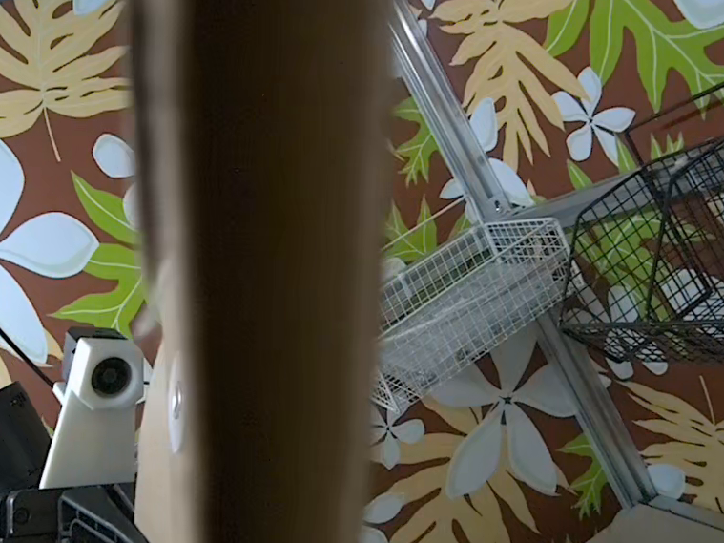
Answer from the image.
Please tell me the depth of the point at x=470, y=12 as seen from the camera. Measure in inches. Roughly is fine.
32 inches
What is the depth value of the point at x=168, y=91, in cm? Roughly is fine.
6 centimetres
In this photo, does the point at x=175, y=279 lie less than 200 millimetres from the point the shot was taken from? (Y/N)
Y
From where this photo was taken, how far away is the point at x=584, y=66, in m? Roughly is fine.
0.70 metres
